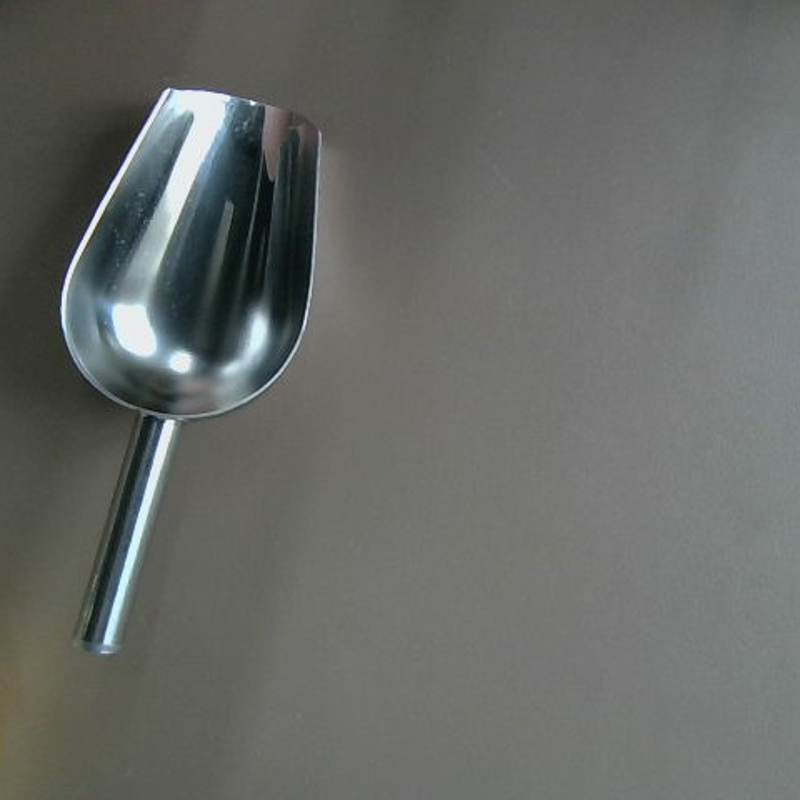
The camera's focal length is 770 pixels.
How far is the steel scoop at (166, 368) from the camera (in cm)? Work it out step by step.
Physical span ≈ 7.7 cm
Opposite edges: (60, 312), (238, 407)
Span in pixels = sqrt((238 - 60)^2 + (407 - 312)^2) = 202 px
Distance from the camera = focal length * physical span / span in pixels = 770 * 7.7 / 202 = 29.4 cm
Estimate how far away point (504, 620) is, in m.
0.35
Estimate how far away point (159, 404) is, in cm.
30.5
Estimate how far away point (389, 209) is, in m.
0.35
